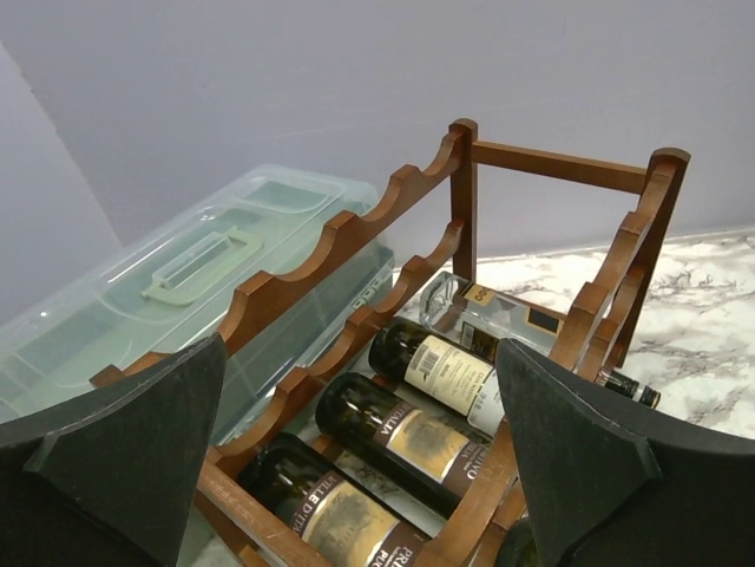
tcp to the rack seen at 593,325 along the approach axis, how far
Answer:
83 mm
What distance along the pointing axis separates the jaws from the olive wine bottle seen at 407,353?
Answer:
188 mm
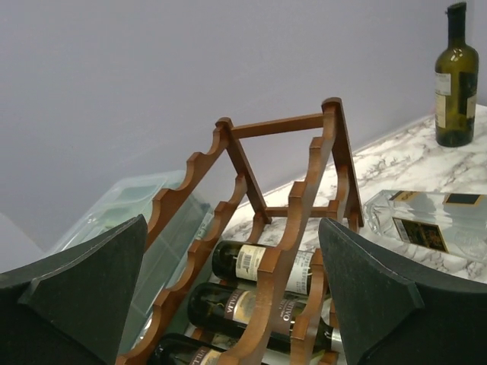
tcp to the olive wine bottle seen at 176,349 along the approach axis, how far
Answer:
9 mm
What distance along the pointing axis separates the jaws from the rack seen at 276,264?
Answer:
28 mm
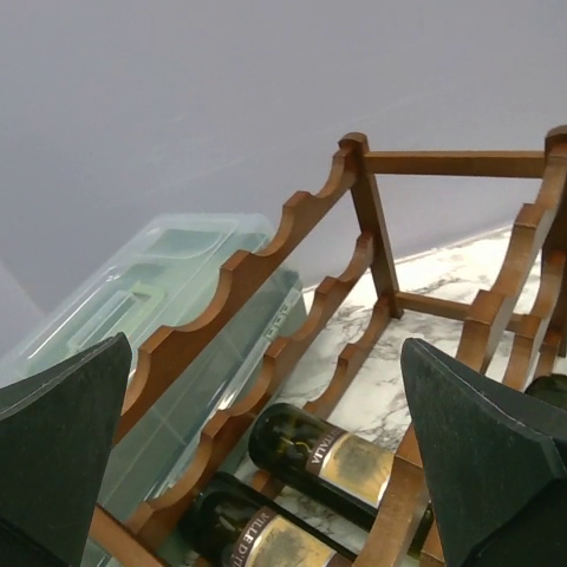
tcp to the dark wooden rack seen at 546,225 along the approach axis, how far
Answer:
175 mm
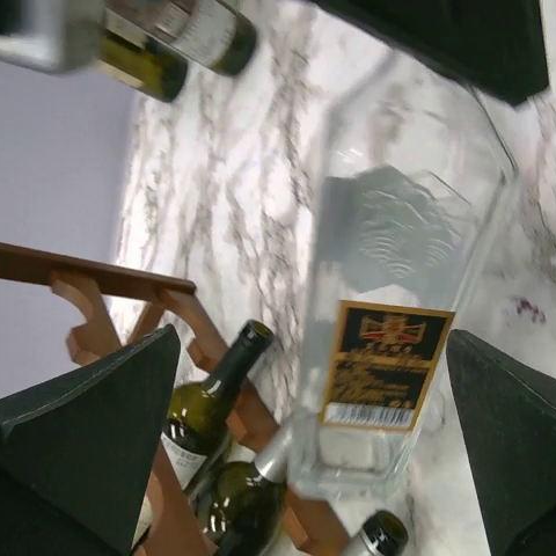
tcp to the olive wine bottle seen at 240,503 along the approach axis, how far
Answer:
10 mm
